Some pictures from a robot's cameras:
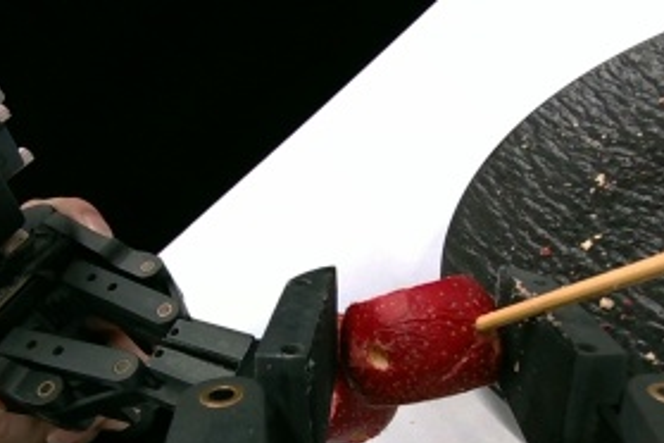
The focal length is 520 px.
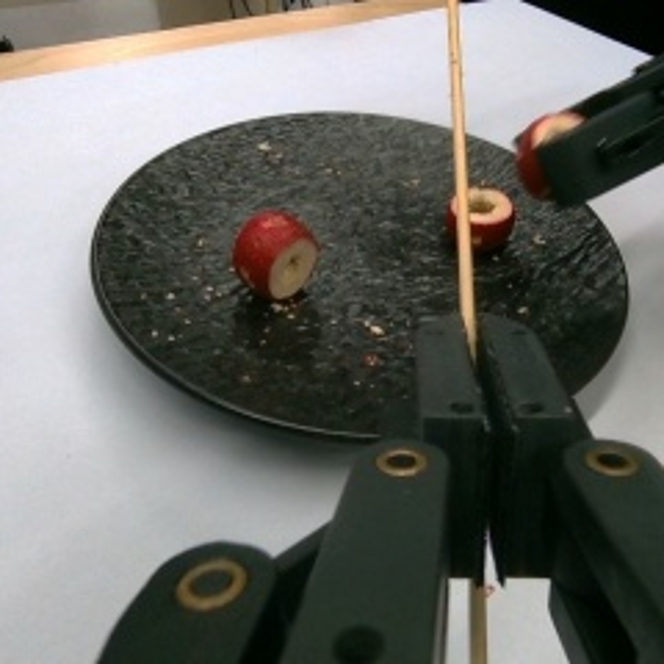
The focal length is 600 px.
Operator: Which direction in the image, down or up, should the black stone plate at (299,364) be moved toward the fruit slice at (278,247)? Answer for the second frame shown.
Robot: Up
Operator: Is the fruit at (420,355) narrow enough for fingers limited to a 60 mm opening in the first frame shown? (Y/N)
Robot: Y
